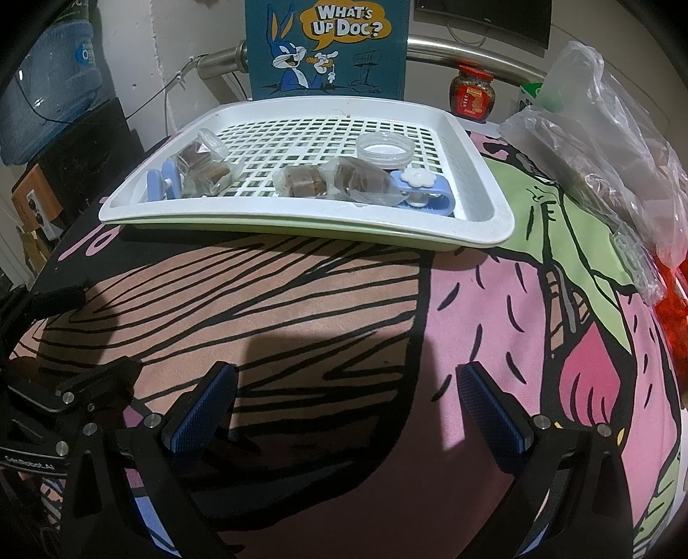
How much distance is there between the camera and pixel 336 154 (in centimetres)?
21.2

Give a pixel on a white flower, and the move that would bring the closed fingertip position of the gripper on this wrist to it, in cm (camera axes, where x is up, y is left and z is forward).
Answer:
(418, 176), offset (10.3, -4.2, 1.5)

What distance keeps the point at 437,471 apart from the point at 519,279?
0.404 ft

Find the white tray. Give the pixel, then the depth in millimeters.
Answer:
(495, 207), 131 millimeters

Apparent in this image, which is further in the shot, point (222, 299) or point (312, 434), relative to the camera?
point (222, 299)

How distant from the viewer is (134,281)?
0.470 feet

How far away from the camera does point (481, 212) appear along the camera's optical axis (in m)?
0.145

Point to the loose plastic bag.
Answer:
[602, 129]

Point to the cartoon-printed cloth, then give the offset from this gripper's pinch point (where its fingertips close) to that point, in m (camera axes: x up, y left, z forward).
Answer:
(301, 310), offset (0.026, 0.024, 0.003)

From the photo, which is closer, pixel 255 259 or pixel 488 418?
pixel 488 418

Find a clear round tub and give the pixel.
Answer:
(385,151)

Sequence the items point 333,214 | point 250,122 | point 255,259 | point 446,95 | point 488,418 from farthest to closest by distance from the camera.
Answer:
point 446,95
point 250,122
point 255,259
point 333,214
point 488,418

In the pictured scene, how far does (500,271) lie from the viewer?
14.7cm

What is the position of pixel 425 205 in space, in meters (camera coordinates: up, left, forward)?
(0.050, -0.048, 0.148)

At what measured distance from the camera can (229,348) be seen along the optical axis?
0.119m

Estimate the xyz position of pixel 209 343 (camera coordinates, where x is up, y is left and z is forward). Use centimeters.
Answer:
(-2.8, 7.0, 12.0)

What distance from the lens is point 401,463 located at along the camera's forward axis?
3.47 inches

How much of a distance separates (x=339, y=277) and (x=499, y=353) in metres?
0.095

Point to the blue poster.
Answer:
(327,47)

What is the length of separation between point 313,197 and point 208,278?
0.264 feet

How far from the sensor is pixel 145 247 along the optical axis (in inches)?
6.45

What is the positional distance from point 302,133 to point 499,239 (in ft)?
0.749

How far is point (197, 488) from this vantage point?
76 mm
